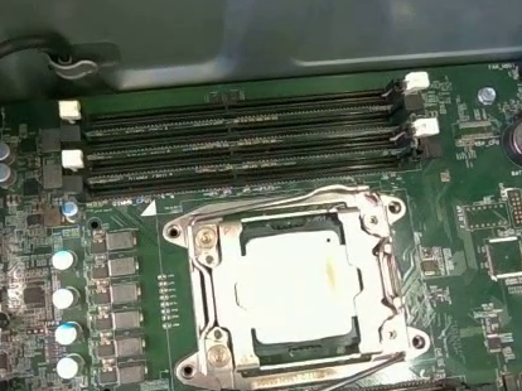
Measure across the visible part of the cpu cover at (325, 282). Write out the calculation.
True span ≈ 8.3 cm
Edge pixels: (194, 304), (398, 271)
Apparent span = √((398 − 194)² + (304 − 271)²) = 207 px
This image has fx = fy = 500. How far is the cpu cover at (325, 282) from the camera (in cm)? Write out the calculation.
Distance from the camera = focal length × true span ÷ apparent span = 500 × 8.3 ÷ 207 = 20.0 cm
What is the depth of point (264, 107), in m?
0.215
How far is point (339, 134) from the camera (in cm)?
21.3
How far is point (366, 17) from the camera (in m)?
0.183
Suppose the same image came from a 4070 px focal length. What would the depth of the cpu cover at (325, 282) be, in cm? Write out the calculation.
Distance from the camera = focal length × true span ÷ apparent span = 4070 × 8.3 ÷ 207 = 163.2 cm
